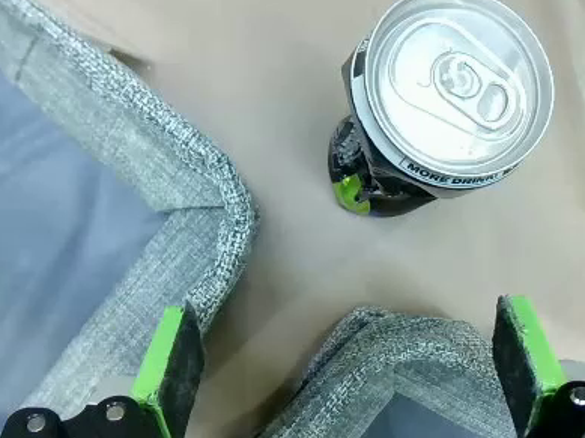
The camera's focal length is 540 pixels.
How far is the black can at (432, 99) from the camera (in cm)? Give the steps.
Real size ≈ 5.5 cm
Edge pixels: (400, 0), (463, 194)
Size in pixels = √((463 − 400)² + (194 − 0)²) = 204 px
Distance = focal length × real size ÷ size in pixels = 540 × 5.5 ÷ 204 = 14.6 cm
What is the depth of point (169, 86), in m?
0.255
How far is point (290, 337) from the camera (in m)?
0.249
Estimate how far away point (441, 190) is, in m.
0.146
